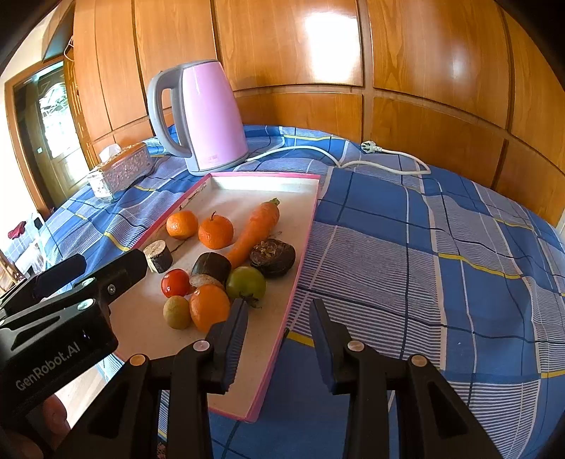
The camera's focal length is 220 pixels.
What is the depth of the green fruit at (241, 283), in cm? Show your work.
Actual size ≈ 3.1 cm
Edge pixels: (227, 279), (265, 290)
Apparent size = sqrt((265 - 227)^2 + (290 - 279)^2) = 40 px
Depth = focal length * actual size / apparent size = 220 * 3.1 / 40 = 17.1 cm
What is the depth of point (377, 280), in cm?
19.3
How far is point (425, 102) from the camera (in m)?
0.315
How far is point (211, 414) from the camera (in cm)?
11.7
